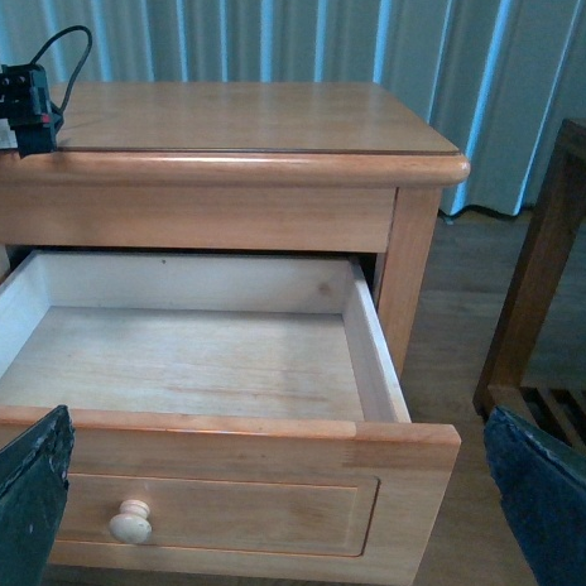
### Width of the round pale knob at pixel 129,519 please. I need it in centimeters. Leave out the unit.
2.3

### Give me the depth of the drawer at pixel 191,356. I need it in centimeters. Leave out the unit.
49.2

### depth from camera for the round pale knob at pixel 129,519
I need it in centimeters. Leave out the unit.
29.5

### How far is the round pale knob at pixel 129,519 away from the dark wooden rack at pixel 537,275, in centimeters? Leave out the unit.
64.6

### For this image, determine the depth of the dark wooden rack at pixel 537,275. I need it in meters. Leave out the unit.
0.689

